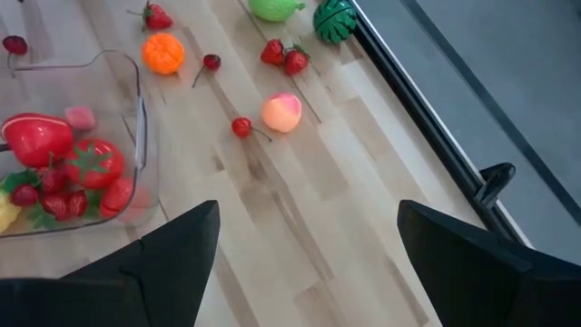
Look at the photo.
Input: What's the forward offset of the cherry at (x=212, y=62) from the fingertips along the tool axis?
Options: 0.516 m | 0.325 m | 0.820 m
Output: 0.325 m
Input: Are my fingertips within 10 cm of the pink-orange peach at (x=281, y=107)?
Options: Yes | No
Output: No
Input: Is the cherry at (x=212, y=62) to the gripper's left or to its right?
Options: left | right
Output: left
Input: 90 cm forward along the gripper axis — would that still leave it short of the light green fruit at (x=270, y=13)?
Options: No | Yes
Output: No
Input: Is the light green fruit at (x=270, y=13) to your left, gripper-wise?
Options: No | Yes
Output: Yes
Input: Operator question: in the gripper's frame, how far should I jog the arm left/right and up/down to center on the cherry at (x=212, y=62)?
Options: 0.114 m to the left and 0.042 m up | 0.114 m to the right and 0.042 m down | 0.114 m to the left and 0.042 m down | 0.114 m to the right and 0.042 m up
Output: 0.114 m to the left and 0.042 m up
